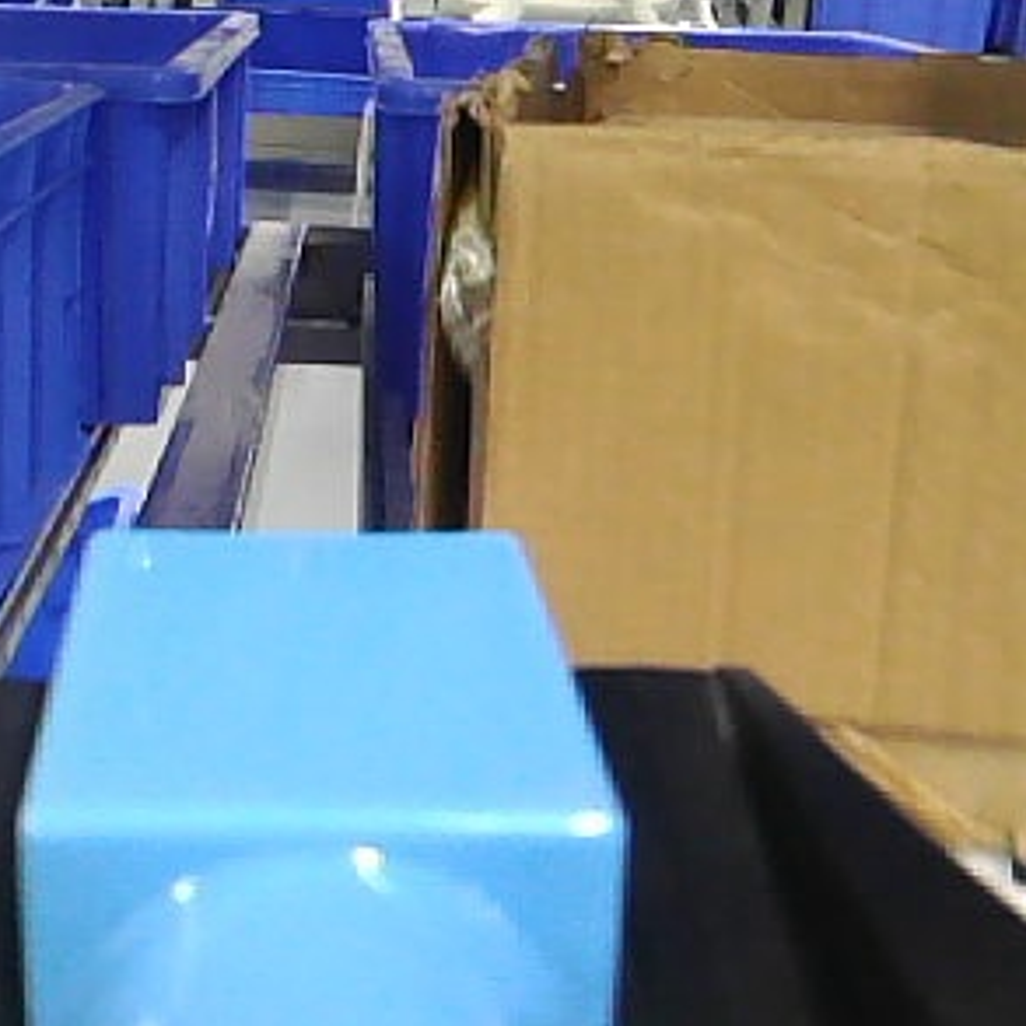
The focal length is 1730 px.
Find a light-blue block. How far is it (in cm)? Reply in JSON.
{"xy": [327, 835], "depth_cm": 8.3}
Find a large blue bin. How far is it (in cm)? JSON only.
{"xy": [141, 141], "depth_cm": 73.0}
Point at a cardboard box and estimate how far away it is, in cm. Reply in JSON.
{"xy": [996, 425], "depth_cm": 42.1}
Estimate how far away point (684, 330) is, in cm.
42.7
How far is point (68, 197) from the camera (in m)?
0.646
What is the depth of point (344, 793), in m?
0.084
